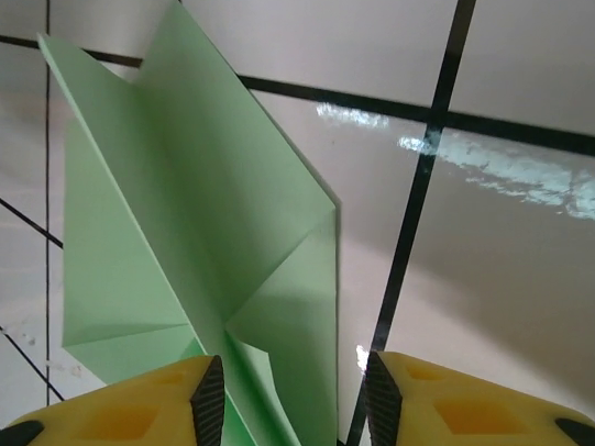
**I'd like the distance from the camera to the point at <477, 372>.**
4.1 in

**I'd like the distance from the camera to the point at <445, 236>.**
4.1 in

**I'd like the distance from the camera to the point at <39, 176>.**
9.3 in

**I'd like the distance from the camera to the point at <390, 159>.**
4.3 in

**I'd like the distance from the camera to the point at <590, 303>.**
3.5 in

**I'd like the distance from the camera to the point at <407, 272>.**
4.4 in

